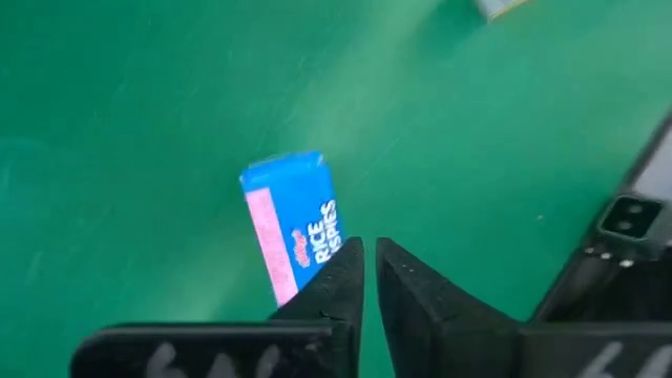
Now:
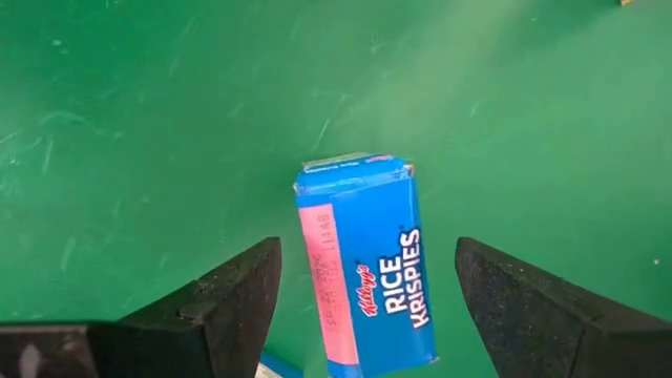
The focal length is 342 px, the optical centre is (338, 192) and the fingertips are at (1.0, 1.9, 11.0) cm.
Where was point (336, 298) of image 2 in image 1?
[279, 257]
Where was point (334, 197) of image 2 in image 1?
[270, 183]
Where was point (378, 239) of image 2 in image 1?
[305, 210]
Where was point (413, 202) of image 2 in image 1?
[328, 181]
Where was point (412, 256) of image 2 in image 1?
[331, 220]
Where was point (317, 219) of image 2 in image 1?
[259, 200]
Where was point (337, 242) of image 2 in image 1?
[275, 215]
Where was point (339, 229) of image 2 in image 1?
[276, 205]
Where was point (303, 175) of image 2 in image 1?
[247, 170]
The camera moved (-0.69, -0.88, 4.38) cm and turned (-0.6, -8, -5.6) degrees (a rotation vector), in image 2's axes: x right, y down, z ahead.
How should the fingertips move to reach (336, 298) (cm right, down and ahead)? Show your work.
Match in image 1: (279, 257)
Lens distortion: small
Corrected for the turn = (279, 257) rotated by (0.6, 8, 5.6) degrees = (322, 249)
Shift in y = 249 - 298 = -49 px
Pixels from centre = 249 - 192 = 57 px
Depth = (focal length * move down - pixels from centre * move ahead) / shift = (342 * (-0.88) - 57 * 4.38) / (-49) = (-300.96 - 249.66) / (-49) = -550.62 / (-49) = 11.2 cm
Right of the camera = (x - centre x) * depth / focal length = (336 - 338) * 11.2 / 342 = -0.1 cm
Down from the camera = (y - centre y) * depth / focal length = (298 - 192) * 11.2 / 342 = 3.5 cm
From the fingertips = (right, down, depth) - fingertips = (-0.1, 3.5, 11.2) - (1.0, 1.9, 11.0) = (-1.1, 1.6, 0.2) cm
Is that point where the fingertips would close? maybe
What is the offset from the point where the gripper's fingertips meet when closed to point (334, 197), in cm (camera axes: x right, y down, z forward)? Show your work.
Match in image 1: (270, 183)
Lens distortion: small
Corrected for the turn = (270, 183) rotated by (0.6, 8, 5.6) degrees = (320, 175)
Shift in y = 175 - 197 = -22 px
Pixels from centre = 175 - 192 = -17 px
Depth = (focal length * move down - pixels from centre * move ahead) / shift = (342 * (-0.88) - (-17) * 4.38) / (-22) = (-300.96 - (-74.46)) / (-22) = -226.5 / (-22) = 10.3 cm
Right of the camera = (x - centre x) * depth / focal length = (334 - 338) * 10.3 / 342 = -0.1 cm
Down from the camera = (y - centre y) * depth / focal length = (197 - 192) * 10.3 / 342 = 0.2 cm
From the fingertips = (right, down, depth) - fingertips = (-0.1, 0.2, 10.3) - (1.0, 1.9, 11.0) = (-1.1, -1.7, -0.7) cm
Is that point where the fingertips would close? no
